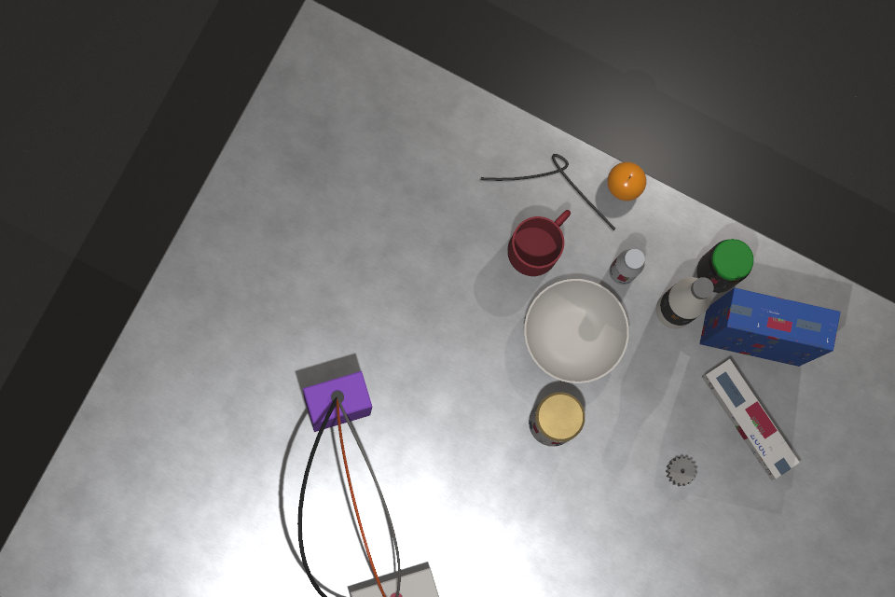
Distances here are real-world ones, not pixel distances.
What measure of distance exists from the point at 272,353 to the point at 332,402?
20.2cm

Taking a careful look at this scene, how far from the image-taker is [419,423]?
9.684ft

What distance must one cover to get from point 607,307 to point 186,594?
2.541ft

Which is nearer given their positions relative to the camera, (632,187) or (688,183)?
(632,187)

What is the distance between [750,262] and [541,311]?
0.329 metres

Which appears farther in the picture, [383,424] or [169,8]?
[169,8]

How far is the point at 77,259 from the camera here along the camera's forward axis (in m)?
3.727

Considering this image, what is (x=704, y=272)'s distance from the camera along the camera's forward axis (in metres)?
2.953

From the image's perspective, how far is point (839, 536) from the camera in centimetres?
296.6

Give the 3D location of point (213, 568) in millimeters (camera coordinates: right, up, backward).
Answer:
(-353, -407, -2901)

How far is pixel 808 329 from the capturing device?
2795 millimetres

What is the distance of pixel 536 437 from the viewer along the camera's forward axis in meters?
2.928

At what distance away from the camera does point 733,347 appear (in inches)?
116.33

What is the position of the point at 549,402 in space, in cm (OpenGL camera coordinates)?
(15.2, -15.4, -285.7)

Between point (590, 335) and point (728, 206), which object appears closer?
point (590, 335)

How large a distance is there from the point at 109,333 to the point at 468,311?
3.282ft

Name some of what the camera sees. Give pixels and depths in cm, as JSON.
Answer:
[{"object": "box", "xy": [750, 420], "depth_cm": 294.9}, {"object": "bottle", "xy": [684, 301], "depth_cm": 283.3}]

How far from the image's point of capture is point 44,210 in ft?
12.259
